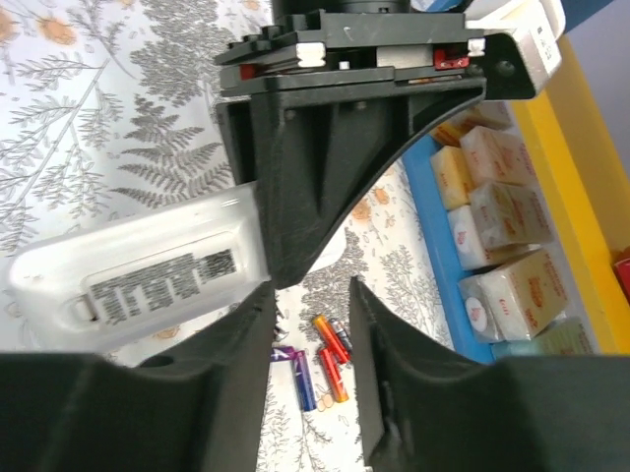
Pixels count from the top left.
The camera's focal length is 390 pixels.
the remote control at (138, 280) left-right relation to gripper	left
